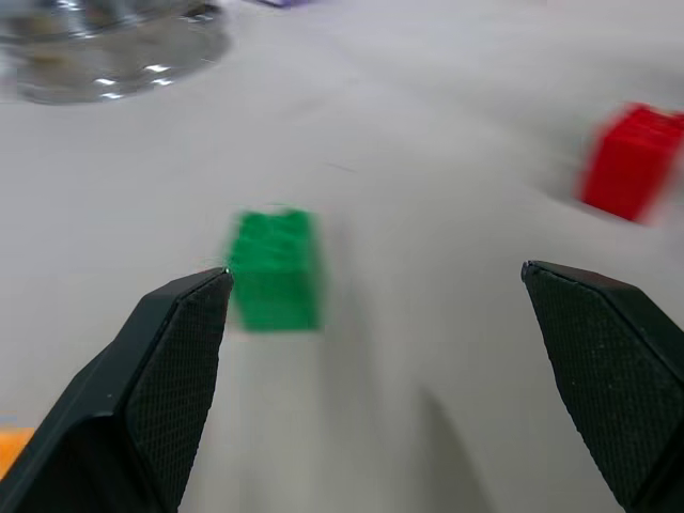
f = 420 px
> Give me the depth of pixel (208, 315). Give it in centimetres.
I'd say 8.5 cm.
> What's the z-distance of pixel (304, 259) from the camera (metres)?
I'd say 0.141 m.
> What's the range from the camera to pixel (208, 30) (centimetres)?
Pixel (208, 30) sits about 38.9 cm away.
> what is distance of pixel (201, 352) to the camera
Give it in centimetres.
8.0 cm, roughly.
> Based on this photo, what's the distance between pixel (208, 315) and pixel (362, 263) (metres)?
Best guess: 0.105 m.
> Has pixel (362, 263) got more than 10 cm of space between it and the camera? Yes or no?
yes
